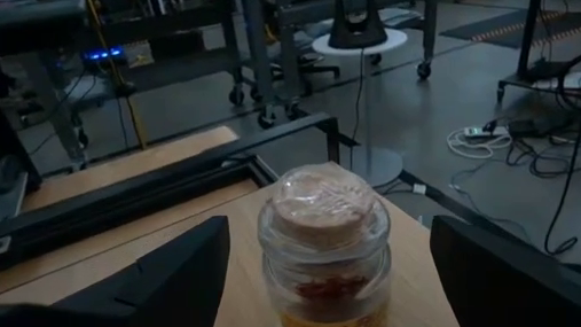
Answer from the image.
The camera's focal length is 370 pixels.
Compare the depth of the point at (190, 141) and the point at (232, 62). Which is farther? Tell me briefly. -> Probably the point at (232, 62).
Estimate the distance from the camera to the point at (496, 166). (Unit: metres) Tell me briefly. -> Around 1.75 m.
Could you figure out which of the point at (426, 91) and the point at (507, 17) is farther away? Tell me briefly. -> The point at (507, 17) is the farther one.
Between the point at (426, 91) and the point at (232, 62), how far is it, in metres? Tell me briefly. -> roughly 1.37 m
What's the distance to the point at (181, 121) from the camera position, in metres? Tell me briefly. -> It's about 2.66 m away.
